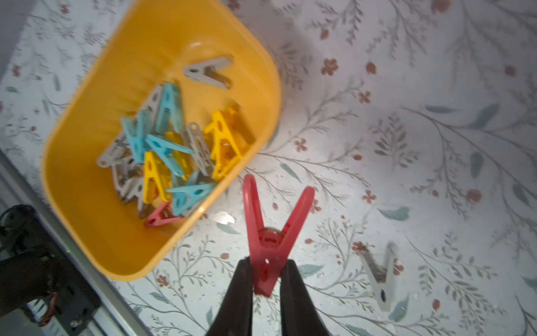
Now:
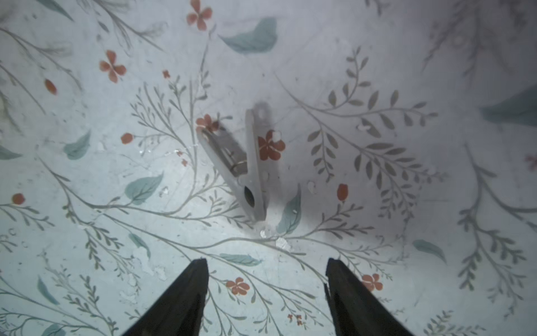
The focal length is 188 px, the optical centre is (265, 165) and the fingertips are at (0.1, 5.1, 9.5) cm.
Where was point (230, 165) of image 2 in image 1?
[374, 274]
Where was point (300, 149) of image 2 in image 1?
[412, 272]
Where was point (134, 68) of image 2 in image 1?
[325, 210]
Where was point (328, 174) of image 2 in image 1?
[428, 291]
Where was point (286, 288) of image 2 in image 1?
out of view
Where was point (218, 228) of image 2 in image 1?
[349, 306]
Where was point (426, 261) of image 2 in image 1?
out of view
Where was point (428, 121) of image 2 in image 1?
[491, 277]
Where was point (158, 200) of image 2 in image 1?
[315, 279]
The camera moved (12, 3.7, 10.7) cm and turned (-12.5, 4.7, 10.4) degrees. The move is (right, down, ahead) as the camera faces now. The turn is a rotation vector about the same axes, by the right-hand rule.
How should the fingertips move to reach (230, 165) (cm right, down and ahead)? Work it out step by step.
Same point in image 1: (374, 274)
Lens distortion: small
Without the rotation = (374, 274) rotated by (12.5, -4.7, -10.4) degrees = (359, 205)
Disparity in x = 359 - 230 = 129 px
Pixels from centre = 359 - 265 = 94 px
Depth = (focal length * move right - pixels from centre * move ahead) / disparity = (188 * 12 - 94 * 10.7) / 129 = (2256 - 1005.8) / 129 = 1250.2 / 129 = 9.7 cm
Right of the camera = (x - centre x) * depth / focal length = (230 - 265) * 9.7 / 188 = -1.8 cm
Down from the camera = (y - centre y) * depth / focal length = (165 - 165) * 9.7 / 188 = 0.0 cm
Offset = (right, down, depth) - fingertips = (-1.8, 0.0, 9.7) - (0.1, 5.1, 9.5) = (-1.9, -5.1, 0.2) cm
Would the fingertips close on that exact spot? no
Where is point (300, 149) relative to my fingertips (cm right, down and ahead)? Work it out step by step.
Same point in image 1: (412, 272)
Lens distortion: small
Without the rotation = (412, 272) rotated by (12.5, -4.7, -10.4) degrees = (390, 196)
Disparity in x = 390 - 300 = 90 px
Pixels from centre = 390 - 265 = 125 px
Depth = (focal length * move right - pixels from centre * move ahead) / disparity = (188 * 12 - 125 * 10.7) / 90 = (2256 - 1337.5) / 90 = 918.5 / 90 = 10.2 cm
Right of the camera = (x - centre x) * depth / focal length = (300 - 265) * 10.2 / 188 = 1.9 cm
Down from the camera = (y - centre y) * depth / focal length = (149 - 165) * 10.2 / 188 = -0.9 cm
Offset = (right, down, depth) - fingertips = (1.9, -0.9, 10.2) - (0.1, 5.1, 9.5) = (1.8, -6.0, 0.7) cm
Would the fingertips close on that exact spot? no
